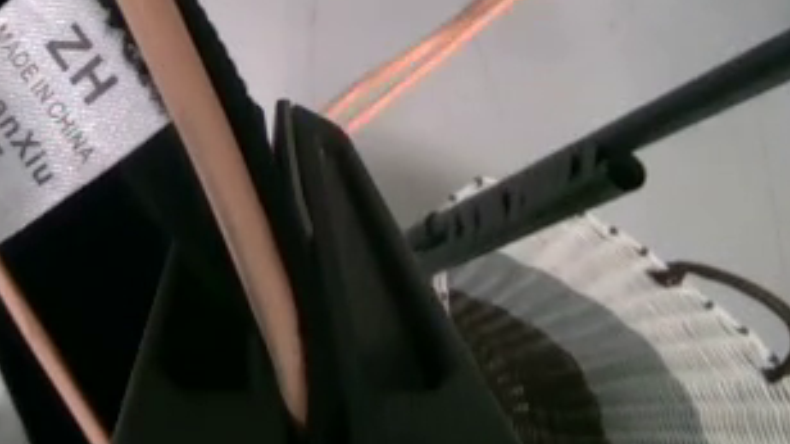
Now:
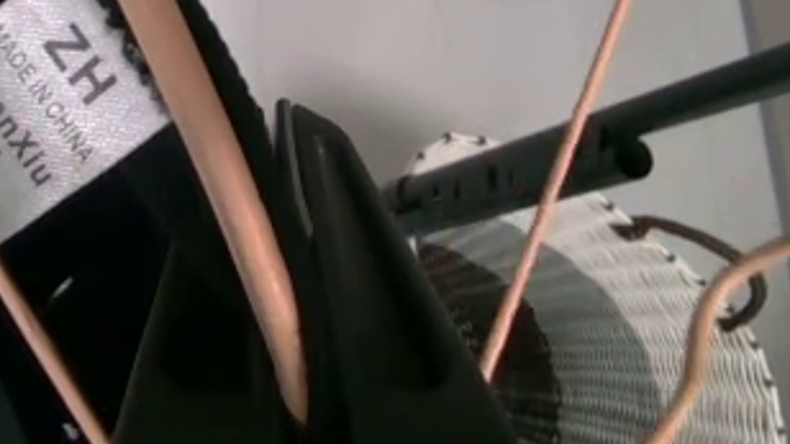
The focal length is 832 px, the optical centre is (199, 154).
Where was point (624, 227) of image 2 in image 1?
[661, 273]
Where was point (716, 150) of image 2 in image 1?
[781, 219]
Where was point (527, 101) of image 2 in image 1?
hidden
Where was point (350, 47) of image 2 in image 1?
[399, 110]
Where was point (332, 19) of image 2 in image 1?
[382, 83]
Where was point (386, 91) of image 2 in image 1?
[435, 153]
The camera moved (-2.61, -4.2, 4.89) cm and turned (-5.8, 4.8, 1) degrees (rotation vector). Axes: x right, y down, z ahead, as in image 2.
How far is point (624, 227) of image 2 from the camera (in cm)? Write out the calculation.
Same point in image 1: (661, 273)
Lens distortion: small
Corrected for the turn = (661, 273) rotated by (5.8, -4.8, -1) degrees = (571, 178)
Shift in x = 571 − 624 = -53 px
Pixels from centre = 571 − 199 = 372 px
Depth = (focal length × move right − pixels from centre × move ahead) ÷ shift = (832 × (-2.61) − 372 × 4.89) ÷ (-53) = (-2171.52 − 1819.08) ÷ (-53) = -3990.6 ÷ (-53) = 75.3 cm
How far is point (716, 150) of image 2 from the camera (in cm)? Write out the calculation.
Same point in image 1: (781, 219)
Lens distortion: too large to triangulate
Depth ≈ 136.9 cm
